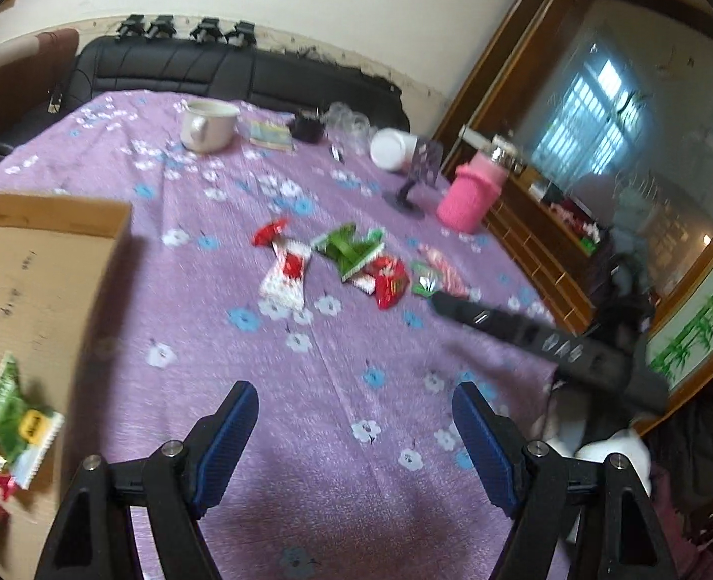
The estimated distance from the surface at [327, 60] to the surface at [526, 202] is one hundred twenty-five centimetres.
The estimated distance from the surface at [452, 529] to the surface at [354, 301] is twenty-one centimetres.
The estimated distance from the surface at [309, 123] to the surface at [513, 303] is forty-eight centimetres.
